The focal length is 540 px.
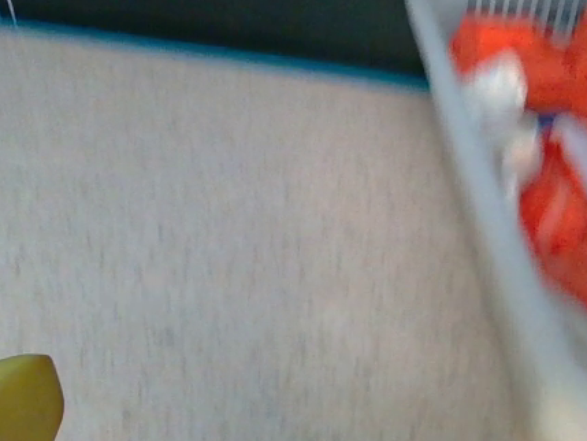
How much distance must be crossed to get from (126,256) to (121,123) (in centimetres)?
14.1

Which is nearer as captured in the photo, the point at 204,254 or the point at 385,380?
the point at 385,380

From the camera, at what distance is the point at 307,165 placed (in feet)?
1.246

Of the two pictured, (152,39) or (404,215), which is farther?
(152,39)

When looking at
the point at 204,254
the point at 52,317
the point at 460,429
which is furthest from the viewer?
the point at 204,254

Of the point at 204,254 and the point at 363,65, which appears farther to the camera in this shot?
the point at 363,65

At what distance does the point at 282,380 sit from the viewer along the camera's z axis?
10.26 inches

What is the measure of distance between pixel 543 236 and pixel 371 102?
23.8 centimetres

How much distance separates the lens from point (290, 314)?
28.7 cm

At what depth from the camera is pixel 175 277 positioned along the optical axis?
305mm

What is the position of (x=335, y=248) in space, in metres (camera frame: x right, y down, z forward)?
(0.026, 0.016, 0.322)

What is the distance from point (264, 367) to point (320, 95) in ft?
0.849

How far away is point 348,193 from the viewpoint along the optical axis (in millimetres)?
358

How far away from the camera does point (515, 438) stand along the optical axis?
240mm

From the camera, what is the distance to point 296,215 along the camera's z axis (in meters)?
0.342

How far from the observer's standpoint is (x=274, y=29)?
19.47 inches

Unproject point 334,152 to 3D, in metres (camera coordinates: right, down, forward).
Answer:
(0.030, -0.050, 0.391)

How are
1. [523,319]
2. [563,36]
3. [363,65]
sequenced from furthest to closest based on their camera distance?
[363,65] → [563,36] → [523,319]

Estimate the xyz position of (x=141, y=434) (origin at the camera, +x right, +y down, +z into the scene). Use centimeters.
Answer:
(-6.6, 9.3, 24.1)

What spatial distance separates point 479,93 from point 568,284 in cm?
12.4

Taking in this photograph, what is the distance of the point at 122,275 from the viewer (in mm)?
305

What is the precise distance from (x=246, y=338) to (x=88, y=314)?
0.278 ft

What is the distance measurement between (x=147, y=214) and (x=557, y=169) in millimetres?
239
